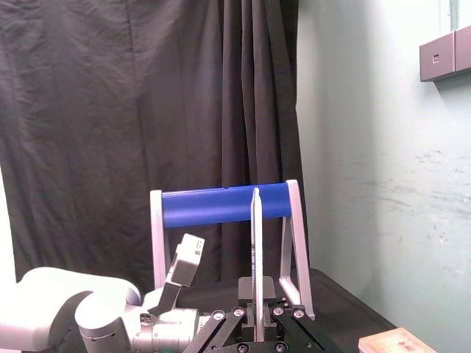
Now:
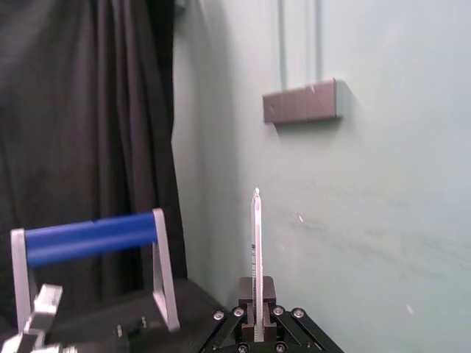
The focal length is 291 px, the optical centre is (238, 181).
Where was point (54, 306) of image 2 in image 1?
[198, 256]
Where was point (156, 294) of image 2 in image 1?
[283, 280]
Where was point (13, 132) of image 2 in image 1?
[150, 118]
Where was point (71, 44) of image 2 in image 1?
[199, 30]
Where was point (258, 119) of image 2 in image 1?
[408, 80]
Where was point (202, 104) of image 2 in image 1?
[328, 78]
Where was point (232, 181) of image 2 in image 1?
[366, 162]
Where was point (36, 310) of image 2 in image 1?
[179, 258]
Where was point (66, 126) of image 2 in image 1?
[193, 110]
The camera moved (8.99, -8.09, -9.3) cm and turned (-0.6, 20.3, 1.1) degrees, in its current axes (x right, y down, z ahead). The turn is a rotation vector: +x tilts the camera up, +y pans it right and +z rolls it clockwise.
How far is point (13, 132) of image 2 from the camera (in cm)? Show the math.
Match in image 1: (150, 118)
Lens distortion: small
With the camera's turn undone = (150, 118) rotated by (0.6, -20.3, -1.1) degrees = (16, 105)
Shift in y = 105 - 132 = -27 px
Pixels from centre = 105 - 181 = -76 px
Depth = (focal length * move down - pixels from centre * move ahead) / shift = (291 * (-8.09) - (-76) * (-9.3)) / (-27) = (-2354.19 - 706.8) / (-27) = -3060.99 / (-27) = 113.4 cm
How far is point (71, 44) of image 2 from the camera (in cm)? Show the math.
Match in image 1: (199, 30)
Lens distortion: small
With the camera's turn undone = (199, 30) rotated by (0.6, -20.3, -1.1) degrees = (80, 9)
Shift in y = 9 - 44 = -35 px
Pixels from centre = 9 - 181 = -172 px
Depth = (focal length * move down - pixels from centre * move ahead) / shift = (291 * (-8.09) - (-172) * (-9.3)) / (-35) = (-2354.19 - 1599.6) / (-35) = -3953.79 / (-35) = 113.0 cm
